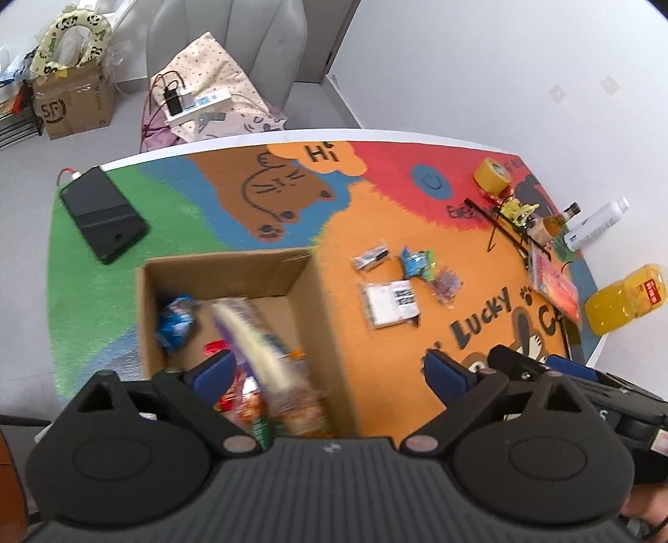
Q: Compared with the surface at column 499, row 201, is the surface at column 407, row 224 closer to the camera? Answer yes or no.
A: yes
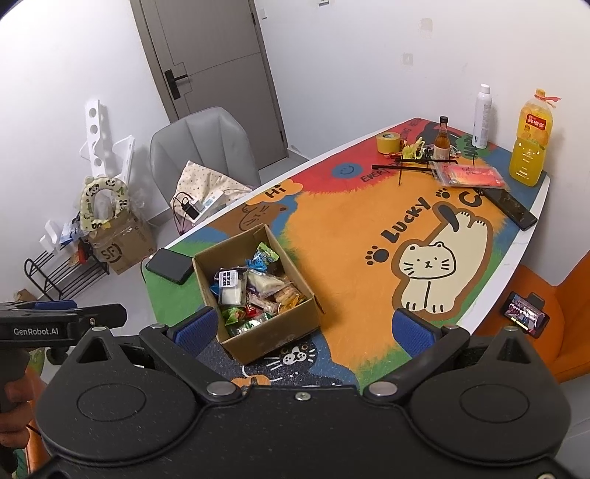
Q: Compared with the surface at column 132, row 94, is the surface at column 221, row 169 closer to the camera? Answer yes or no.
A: yes
